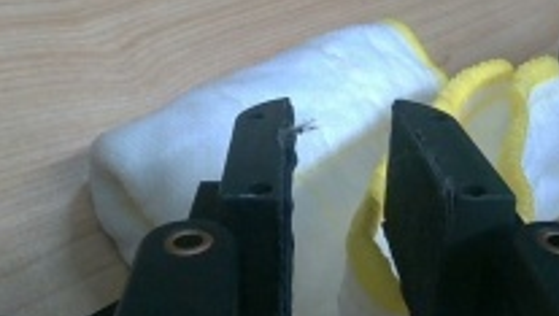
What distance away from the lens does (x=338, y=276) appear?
0.113 metres

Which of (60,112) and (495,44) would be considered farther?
(495,44)

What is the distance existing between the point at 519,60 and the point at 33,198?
9.03 inches

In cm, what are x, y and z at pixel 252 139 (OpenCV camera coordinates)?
(-0.4, -0.3, 9.2)

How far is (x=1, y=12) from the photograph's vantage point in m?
0.175

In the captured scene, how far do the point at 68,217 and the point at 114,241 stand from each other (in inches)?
0.53

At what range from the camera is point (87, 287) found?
0.142 m

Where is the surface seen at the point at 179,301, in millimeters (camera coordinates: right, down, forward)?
(-10, 15, 61)

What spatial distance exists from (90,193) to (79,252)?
17 mm

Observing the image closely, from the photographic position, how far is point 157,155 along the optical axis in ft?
0.437

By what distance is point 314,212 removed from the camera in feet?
0.397

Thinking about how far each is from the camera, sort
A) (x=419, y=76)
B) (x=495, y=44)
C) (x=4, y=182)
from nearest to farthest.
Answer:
(x=4, y=182) < (x=419, y=76) < (x=495, y=44)

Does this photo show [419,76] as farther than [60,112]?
Yes

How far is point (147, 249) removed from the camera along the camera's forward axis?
7.0 cm

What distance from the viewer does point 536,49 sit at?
292 millimetres

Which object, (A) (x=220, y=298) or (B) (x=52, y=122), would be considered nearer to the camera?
(A) (x=220, y=298)

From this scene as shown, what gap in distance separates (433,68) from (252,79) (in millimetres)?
74

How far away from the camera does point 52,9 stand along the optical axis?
18.3 centimetres

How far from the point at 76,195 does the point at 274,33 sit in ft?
0.326

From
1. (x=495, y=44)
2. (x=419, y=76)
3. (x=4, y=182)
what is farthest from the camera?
(x=495, y=44)

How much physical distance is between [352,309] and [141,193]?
0.054 metres

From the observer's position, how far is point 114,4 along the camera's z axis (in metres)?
0.195

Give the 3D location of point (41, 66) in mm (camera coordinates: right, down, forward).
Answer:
(-69, -27, 170)
